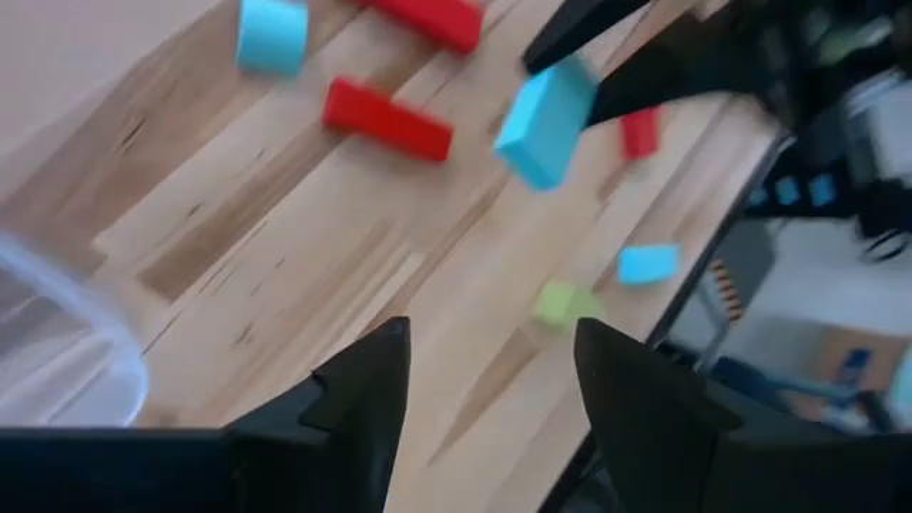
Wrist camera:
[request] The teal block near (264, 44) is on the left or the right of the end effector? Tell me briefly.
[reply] The teal block near (264, 44)? left.
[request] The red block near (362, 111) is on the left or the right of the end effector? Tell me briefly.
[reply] The red block near (362, 111)? left.
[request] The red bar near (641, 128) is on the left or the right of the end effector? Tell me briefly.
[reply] The red bar near (641, 128)? right.
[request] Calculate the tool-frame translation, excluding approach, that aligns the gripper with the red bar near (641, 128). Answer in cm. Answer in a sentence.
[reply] Move the gripper 14.0 cm to the right and 2.8 cm up.
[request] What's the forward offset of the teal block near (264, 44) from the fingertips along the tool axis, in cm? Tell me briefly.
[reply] Something like 15.0 cm.
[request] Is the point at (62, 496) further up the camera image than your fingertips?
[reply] No.
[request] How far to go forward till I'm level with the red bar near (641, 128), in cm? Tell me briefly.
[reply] 29.8 cm in the pointing direction.
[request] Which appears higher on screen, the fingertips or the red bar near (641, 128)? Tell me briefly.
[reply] In the 2D image, the red bar near (641, 128) appears higher than the fingertips.
